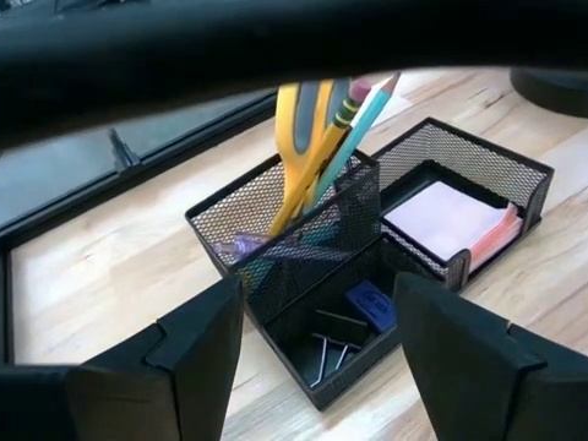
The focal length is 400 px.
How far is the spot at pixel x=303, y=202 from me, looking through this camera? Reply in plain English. Maybe 21.9 centimetres.
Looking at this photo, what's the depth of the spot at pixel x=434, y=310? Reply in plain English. The depth is 8.3 centimetres.
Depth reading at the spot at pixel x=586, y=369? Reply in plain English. Its depth is about 5.9 centimetres.
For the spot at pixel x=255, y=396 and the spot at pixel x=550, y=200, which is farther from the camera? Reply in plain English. the spot at pixel x=550, y=200
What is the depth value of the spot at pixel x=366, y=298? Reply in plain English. Looks like 26.9 centimetres.
